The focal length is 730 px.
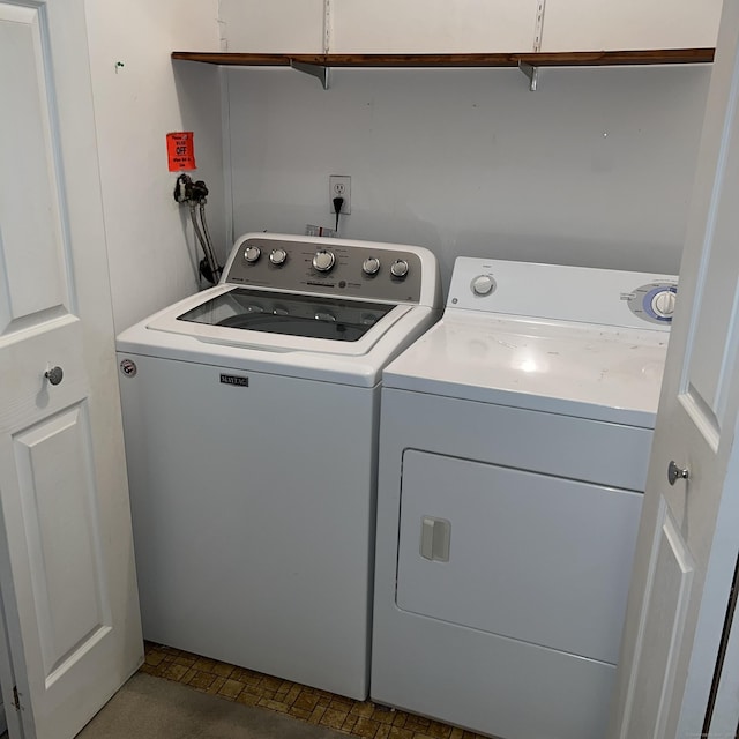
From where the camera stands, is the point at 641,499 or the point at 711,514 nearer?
the point at 711,514

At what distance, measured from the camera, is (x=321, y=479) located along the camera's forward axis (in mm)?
1732

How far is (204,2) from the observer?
2166 millimetres

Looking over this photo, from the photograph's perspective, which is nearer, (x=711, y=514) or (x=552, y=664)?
(x=711, y=514)

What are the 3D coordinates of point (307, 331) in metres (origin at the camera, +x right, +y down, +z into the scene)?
(-0.16, -0.10, 1.91)

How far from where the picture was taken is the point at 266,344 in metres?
1.76

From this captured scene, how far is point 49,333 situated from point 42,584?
56 cm

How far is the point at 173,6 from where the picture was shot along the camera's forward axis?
6.56 feet

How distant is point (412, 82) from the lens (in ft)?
7.09

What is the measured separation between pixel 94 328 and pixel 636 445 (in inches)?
48.1

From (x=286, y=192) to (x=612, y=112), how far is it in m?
1.02

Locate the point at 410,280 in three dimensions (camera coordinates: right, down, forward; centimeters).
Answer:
(12, -26, 209)

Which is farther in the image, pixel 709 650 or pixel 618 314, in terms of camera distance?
pixel 618 314

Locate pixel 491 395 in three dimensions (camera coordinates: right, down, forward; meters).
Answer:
(0.26, 0.05, 1.53)

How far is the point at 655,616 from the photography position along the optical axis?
1.22 m

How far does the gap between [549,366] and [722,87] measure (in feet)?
2.44

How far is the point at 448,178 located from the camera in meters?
2.21

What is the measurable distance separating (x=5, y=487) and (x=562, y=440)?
44.9 inches

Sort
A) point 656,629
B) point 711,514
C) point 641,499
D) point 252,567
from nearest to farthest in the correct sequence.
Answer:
point 711,514, point 656,629, point 641,499, point 252,567

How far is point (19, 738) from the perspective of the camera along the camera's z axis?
65.2 inches

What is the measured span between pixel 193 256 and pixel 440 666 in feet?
4.53

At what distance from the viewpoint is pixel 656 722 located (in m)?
1.16

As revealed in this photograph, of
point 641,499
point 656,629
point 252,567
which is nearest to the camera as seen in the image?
point 656,629
